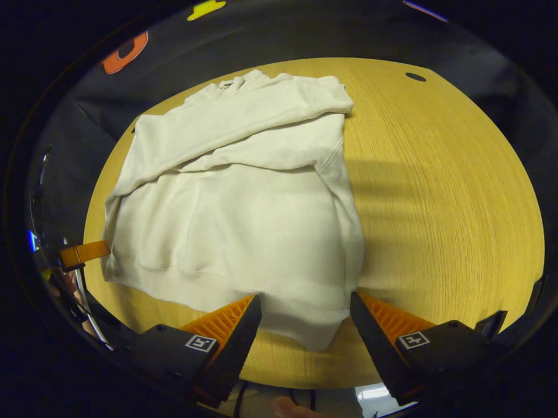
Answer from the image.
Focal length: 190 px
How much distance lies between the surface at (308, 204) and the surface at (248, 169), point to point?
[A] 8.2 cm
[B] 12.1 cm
A
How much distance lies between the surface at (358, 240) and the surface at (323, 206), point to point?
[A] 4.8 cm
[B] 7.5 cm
A
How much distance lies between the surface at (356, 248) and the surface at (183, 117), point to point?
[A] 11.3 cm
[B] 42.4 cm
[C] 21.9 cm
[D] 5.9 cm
B
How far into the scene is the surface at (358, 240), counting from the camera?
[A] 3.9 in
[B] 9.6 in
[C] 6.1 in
C
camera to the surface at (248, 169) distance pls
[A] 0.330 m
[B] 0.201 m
B
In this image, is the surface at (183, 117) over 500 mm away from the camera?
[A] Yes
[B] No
B
